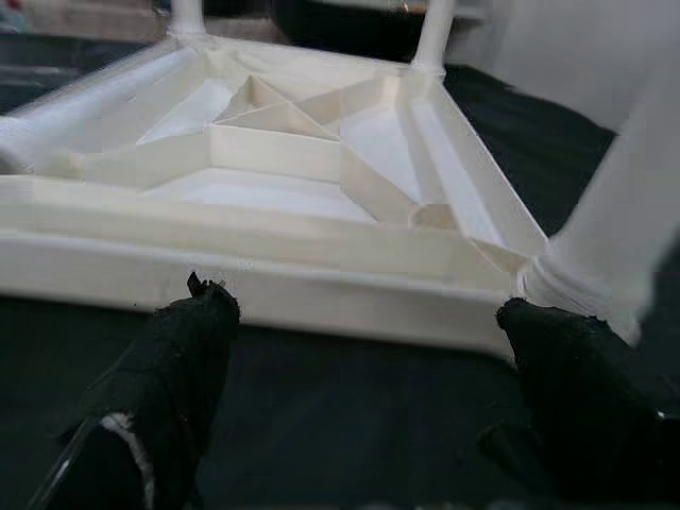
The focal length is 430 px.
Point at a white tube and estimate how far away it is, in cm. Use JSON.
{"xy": [428, 61], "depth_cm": 51.1}
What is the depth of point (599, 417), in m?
0.07
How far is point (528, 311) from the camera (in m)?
0.10
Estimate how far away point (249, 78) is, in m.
0.40
